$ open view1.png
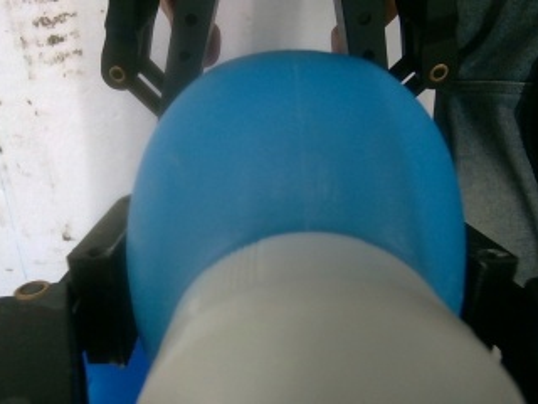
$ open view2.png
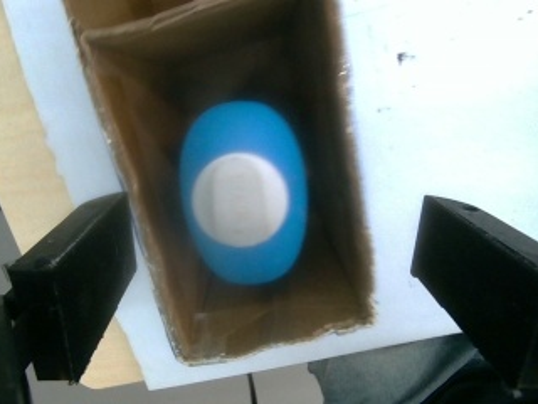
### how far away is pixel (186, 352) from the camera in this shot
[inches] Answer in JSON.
{"result_in": 6.7}

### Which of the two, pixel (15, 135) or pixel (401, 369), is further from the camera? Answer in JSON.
{"result": "pixel (401, 369)"}

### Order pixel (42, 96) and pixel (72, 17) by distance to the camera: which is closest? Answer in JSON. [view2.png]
{"result": "pixel (72, 17)"}

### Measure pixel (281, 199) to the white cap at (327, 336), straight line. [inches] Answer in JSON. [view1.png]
{"result_in": 1.3}

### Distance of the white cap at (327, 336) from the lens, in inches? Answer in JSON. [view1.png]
{"result_in": 2.2}

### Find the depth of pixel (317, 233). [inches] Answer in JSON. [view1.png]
{"result_in": 3.1}

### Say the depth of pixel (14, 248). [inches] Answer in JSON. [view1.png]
{"result_in": 10.3}

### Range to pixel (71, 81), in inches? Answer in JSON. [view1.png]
{"result_in": 9.0}

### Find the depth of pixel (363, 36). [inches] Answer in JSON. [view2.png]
{"result_in": 11.6}

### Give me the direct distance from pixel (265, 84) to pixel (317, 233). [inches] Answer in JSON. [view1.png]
{"result_in": 1.5}

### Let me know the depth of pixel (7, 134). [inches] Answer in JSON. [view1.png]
{"result_in": 9.3}

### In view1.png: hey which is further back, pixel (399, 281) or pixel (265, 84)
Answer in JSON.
{"result": "pixel (265, 84)"}

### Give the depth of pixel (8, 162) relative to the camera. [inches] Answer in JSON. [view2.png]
{"result_in": 12.9}

